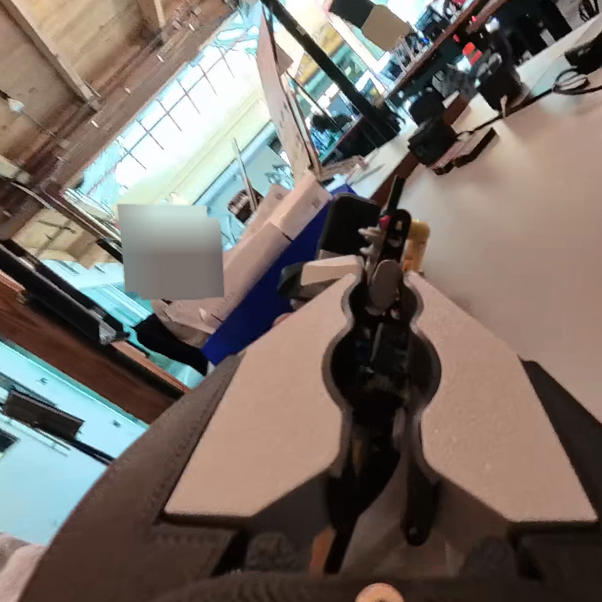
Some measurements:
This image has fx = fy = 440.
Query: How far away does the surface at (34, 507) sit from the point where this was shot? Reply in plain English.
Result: Seen from the camera, the surface at (34, 507) lies at a depth of 164.3 inches.
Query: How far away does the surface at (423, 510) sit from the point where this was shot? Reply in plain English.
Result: Seen from the camera, the surface at (423, 510) lies at a depth of 7.6 inches.
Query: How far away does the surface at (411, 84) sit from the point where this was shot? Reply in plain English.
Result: Seen from the camera, the surface at (411, 84) lies at a depth of 111.6 inches.
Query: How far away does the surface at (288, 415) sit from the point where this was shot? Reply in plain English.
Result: Seen from the camera, the surface at (288, 415) lies at a depth of 3.2 inches.
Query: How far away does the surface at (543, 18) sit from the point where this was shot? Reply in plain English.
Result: Seen from the camera, the surface at (543, 18) lies at a depth of 78.1 inches.
